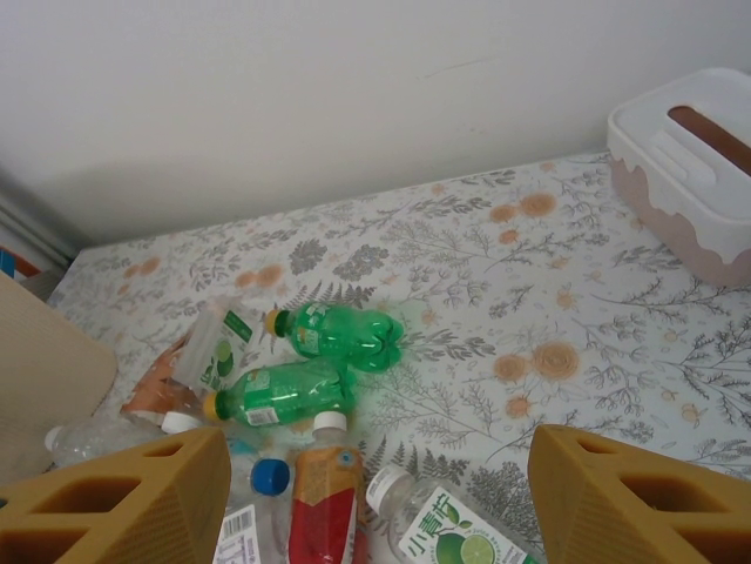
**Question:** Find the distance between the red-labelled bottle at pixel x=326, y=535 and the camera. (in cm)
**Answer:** Measured from the camera, the red-labelled bottle at pixel x=326, y=535 is 34.1cm away.

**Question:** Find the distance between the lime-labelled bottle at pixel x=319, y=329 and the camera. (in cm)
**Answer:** Measured from the camera, the lime-labelled bottle at pixel x=319, y=329 is 46.4cm away.

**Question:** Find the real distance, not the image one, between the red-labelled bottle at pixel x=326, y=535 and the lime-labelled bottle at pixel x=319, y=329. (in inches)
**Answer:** A string stretched from the red-labelled bottle at pixel x=326, y=535 to the lime-labelled bottle at pixel x=319, y=329 would measure 7.4in.

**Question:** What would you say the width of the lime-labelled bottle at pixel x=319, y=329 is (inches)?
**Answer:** To grasp the lime-labelled bottle at pixel x=319, y=329, the gripper must open about 2.1in.

